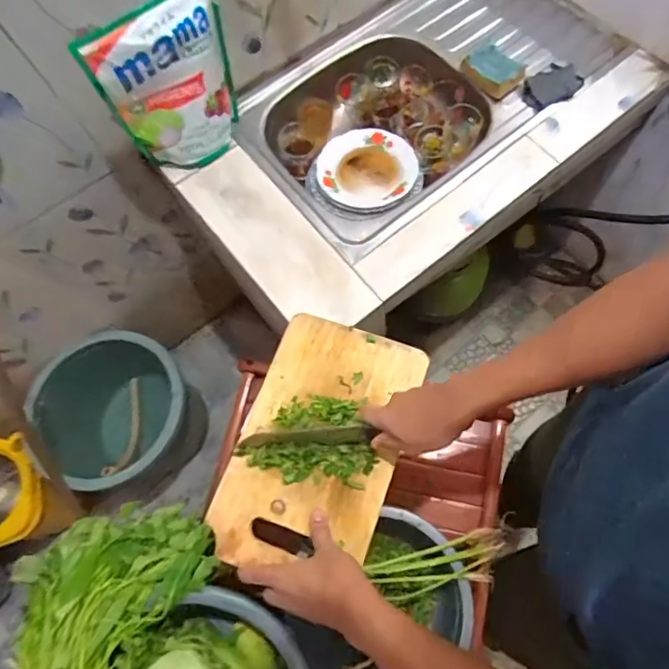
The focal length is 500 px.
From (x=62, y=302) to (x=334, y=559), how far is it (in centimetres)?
86.9

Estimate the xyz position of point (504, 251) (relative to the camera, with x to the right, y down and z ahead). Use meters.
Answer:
(0.475, -0.230, 1.353)

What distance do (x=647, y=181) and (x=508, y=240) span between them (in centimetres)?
36.9

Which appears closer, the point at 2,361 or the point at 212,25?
the point at 212,25

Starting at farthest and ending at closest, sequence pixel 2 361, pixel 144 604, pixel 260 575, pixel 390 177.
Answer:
pixel 2 361, pixel 390 177, pixel 144 604, pixel 260 575

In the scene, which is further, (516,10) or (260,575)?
(516,10)

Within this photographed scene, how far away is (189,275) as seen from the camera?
1283 millimetres

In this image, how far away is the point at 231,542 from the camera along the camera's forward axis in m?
0.576

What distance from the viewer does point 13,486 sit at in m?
1.264

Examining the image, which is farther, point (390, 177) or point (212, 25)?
point (390, 177)

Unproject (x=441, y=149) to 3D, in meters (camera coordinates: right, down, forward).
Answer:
(0.198, -0.337, 0.895)

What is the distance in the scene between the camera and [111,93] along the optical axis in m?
0.726

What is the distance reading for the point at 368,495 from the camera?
0.570m

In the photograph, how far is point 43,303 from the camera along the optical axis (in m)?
1.071

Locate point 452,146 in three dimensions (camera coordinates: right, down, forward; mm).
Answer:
(217, -343, 893)

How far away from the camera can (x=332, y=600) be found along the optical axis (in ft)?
1.536

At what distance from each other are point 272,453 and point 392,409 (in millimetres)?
154

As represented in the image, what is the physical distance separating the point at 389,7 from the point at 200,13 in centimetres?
43.1

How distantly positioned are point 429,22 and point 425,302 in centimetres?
66.5

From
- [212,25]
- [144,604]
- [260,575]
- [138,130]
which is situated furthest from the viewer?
[138,130]

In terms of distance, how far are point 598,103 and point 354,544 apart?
2.707 ft

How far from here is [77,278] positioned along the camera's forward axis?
1.071 metres

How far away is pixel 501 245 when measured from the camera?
4.403ft
